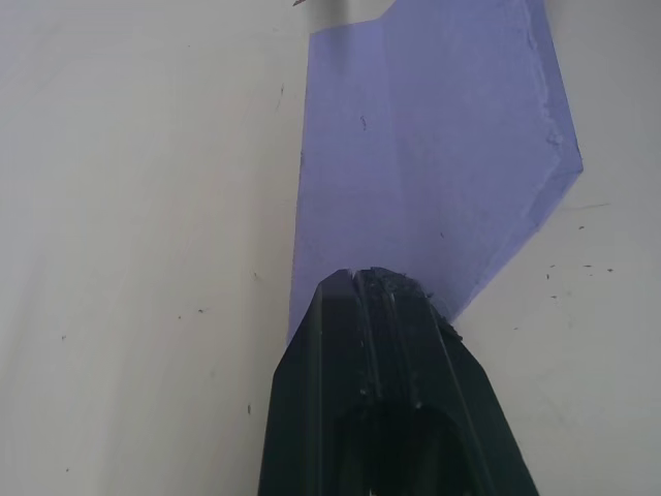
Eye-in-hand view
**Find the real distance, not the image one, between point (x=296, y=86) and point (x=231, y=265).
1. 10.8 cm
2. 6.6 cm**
2

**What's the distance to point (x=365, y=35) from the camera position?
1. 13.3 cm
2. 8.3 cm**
1

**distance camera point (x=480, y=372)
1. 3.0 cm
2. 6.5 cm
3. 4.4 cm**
2

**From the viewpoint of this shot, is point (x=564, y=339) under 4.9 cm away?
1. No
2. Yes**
1

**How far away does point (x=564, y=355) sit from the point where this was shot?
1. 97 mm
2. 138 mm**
1

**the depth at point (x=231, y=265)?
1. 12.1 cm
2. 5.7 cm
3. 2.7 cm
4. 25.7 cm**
1

